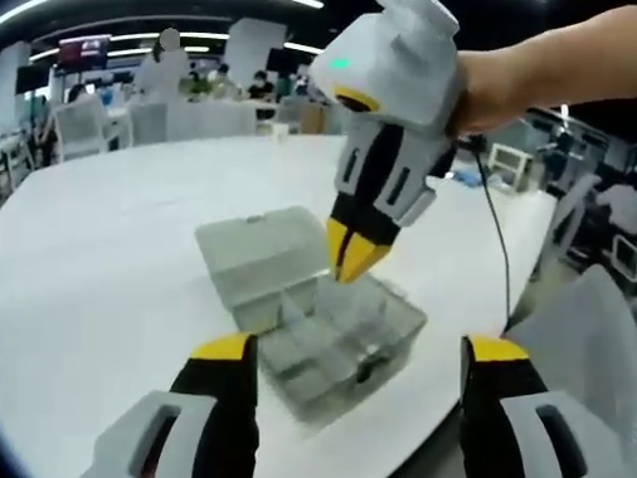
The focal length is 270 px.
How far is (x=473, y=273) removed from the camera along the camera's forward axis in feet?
1.370

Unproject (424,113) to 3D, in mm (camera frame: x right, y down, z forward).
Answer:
(54, -65, 120)

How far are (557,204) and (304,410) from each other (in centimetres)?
152.5

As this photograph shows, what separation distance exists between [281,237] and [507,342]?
298 mm

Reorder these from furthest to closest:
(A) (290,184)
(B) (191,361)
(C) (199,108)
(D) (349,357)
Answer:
(C) (199,108), (A) (290,184), (D) (349,357), (B) (191,361)

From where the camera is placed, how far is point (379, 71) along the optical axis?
105 mm

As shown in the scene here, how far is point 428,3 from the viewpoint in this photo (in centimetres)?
7.7

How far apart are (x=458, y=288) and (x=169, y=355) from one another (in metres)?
0.410

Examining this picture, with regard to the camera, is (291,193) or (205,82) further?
(205,82)

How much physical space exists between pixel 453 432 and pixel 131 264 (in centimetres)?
45.5

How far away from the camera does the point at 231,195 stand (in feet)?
1.879

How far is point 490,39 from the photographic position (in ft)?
9.073

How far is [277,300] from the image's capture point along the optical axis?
0.271 meters

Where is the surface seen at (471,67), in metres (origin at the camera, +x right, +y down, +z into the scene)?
(0.101, -0.118, 0.132)

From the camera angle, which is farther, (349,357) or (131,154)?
(131,154)

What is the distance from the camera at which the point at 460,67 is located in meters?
0.135

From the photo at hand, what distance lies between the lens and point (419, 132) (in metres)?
0.145

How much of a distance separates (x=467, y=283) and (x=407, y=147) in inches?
13.01

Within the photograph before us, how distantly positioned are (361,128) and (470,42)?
5.088 meters

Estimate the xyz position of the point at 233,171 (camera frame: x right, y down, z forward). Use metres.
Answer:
(-0.243, -0.185, 0.713)

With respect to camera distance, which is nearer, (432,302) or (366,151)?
(366,151)

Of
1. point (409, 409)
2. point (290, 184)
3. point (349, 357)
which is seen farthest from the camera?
point (290, 184)

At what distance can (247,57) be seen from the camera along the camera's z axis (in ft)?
12.388
